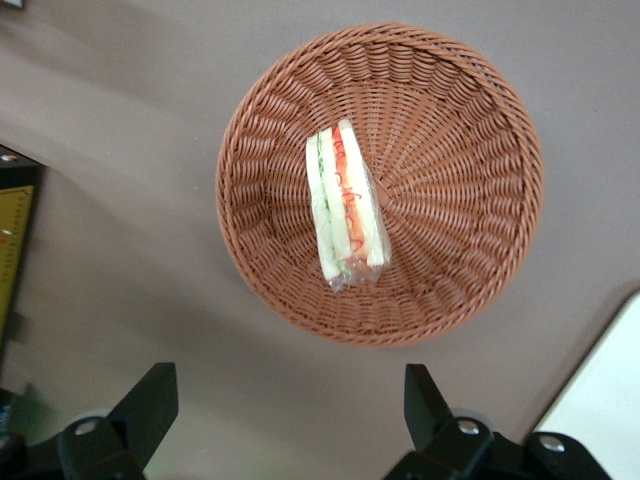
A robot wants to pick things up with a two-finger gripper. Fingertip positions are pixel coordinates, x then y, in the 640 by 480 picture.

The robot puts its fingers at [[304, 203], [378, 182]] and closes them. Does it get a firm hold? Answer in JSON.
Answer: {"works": true}

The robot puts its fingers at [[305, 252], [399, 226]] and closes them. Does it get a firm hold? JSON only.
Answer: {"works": true}

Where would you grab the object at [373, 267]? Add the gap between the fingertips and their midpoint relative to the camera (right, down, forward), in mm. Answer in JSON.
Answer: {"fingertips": [[307, 234], [388, 213]], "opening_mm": 69, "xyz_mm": [20, -17, 316]}

